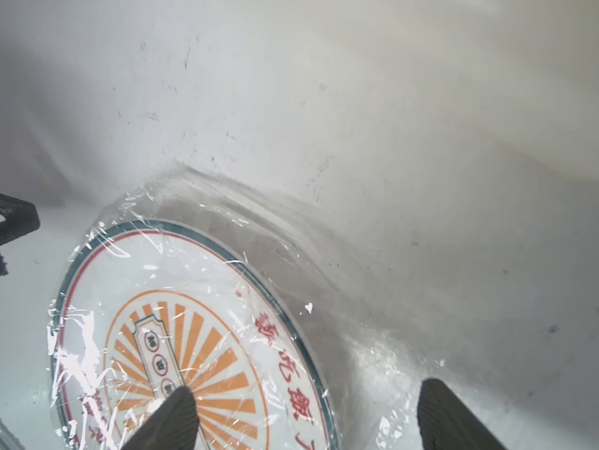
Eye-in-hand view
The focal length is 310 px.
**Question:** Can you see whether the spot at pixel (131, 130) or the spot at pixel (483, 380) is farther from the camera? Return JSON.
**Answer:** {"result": "spot at pixel (131, 130)"}

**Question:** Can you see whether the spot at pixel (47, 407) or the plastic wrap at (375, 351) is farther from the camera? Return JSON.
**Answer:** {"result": "spot at pixel (47, 407)"}

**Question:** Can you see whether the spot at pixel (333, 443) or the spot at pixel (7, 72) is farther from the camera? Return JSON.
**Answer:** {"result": "spot at pixel (7, 72)"}

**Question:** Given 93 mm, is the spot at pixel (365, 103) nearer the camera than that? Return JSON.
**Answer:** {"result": false}

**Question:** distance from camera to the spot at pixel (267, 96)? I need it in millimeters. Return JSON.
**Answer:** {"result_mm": 133}

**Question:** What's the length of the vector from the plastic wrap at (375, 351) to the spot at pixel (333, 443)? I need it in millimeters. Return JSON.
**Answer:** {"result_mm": 40}

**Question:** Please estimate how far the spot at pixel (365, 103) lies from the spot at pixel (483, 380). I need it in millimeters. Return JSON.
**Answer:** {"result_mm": 104}

